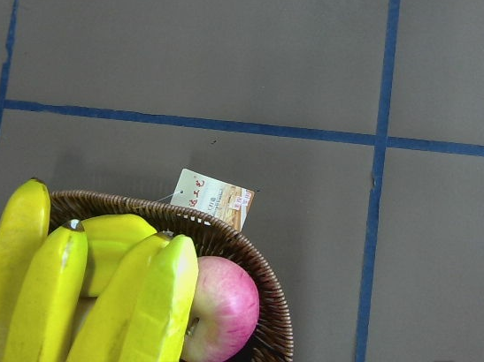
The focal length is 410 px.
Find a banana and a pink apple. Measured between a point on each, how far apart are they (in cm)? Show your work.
Banana: at (159, 320), depth ≈ 27.8 cm
Pink apple: at (224, 313), depth ≈ 30.5 cm
Offset in the image plane ≈ 4.2 cm
Depth offset = 30.5 − 27.8 = 2.7 cm
Total distance = √(offset in the image plane² + depth offset²) = √(4.2² + 2.7²) = 5.0 cm
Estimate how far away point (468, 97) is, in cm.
37.4
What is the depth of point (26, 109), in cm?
43.6
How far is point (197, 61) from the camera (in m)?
0.414
